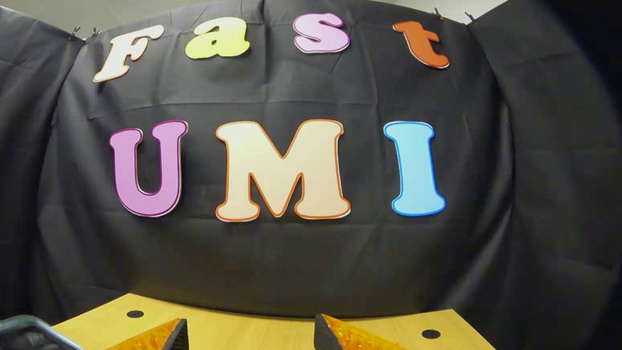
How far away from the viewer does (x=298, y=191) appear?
674mm

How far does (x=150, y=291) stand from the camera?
0.616 metres

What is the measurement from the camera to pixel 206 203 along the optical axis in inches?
25.43

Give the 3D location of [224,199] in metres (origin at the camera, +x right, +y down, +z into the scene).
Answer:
(-0.231, 0.071, 0.653)

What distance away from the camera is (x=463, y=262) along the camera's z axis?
710 mm

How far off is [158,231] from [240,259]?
0.261 metres

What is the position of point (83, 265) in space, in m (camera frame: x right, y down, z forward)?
(-0.777, 0.341, 0.571)

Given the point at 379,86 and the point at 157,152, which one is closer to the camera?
the point at 157,152

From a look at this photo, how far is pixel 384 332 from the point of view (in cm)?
56.1

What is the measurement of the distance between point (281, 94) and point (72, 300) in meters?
1.165

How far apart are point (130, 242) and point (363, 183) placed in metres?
0.719

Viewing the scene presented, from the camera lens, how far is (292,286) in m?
0.641

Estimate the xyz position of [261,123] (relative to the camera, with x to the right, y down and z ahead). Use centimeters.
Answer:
(-13.4, -16.6, 69.8)

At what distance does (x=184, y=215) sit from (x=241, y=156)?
244 mm

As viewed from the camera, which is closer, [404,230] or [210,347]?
[210,347]

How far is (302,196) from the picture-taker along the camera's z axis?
671mm

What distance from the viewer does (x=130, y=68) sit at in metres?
0.709

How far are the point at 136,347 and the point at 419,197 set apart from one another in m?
0.758

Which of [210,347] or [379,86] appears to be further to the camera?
[379,86]

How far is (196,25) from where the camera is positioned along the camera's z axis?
773mm

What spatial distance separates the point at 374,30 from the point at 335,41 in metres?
0.182
